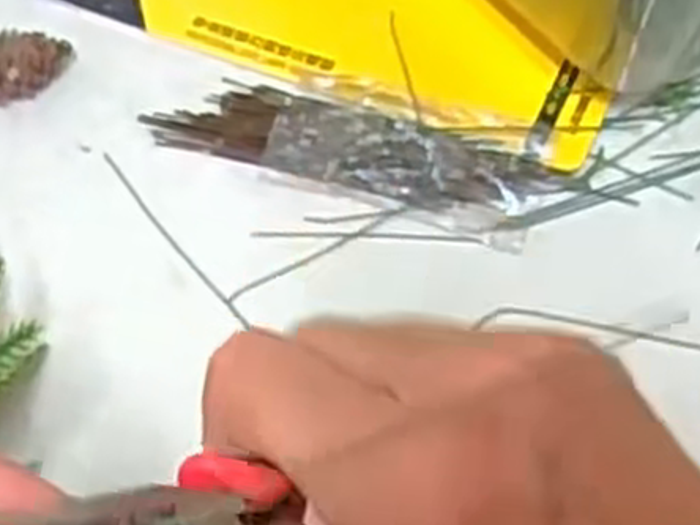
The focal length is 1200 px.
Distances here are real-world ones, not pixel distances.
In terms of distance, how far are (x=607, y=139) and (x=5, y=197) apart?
0.203m

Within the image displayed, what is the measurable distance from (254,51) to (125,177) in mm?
68

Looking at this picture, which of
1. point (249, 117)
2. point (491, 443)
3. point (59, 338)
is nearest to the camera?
point (491, 443)

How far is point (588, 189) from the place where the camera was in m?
0.399

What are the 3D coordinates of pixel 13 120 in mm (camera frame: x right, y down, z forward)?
(-118, -50, 419)

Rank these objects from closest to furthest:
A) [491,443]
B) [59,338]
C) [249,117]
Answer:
[491,443] → [59,338] → [249,117]

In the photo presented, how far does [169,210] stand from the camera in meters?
0.400

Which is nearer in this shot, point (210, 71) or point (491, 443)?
point (491, 443)

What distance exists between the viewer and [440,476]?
197 millimetres

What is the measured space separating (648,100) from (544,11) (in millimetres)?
47

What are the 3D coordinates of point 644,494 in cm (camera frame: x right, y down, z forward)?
(5.2, 4.1, 21.6)

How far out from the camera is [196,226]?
39.7cm

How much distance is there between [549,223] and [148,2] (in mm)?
169

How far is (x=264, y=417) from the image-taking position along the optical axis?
210 millimetres

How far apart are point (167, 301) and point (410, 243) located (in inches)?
3.14

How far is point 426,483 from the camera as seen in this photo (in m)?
0.197

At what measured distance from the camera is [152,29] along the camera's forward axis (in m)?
0.438

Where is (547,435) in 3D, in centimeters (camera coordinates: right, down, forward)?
(3.4, 3.0, 20.6)

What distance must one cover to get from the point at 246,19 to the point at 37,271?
123mm

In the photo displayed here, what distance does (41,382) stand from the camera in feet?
1.201

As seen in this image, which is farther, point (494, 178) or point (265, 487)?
point (494, 178)

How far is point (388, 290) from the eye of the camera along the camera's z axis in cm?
37.5
